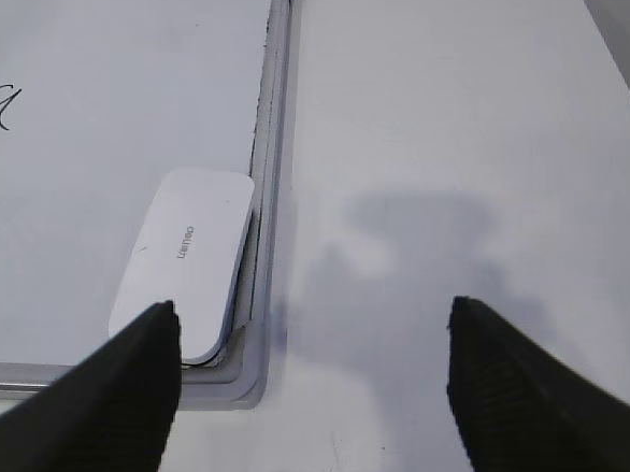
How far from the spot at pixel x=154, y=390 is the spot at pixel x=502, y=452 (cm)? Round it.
6 centimetres
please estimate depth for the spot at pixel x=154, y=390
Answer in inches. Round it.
4 inches
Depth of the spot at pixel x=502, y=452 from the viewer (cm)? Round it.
9 centimetres
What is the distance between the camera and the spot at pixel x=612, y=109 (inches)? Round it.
18 inches
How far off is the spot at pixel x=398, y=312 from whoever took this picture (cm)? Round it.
34 centimetres
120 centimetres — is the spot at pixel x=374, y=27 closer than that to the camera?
yes
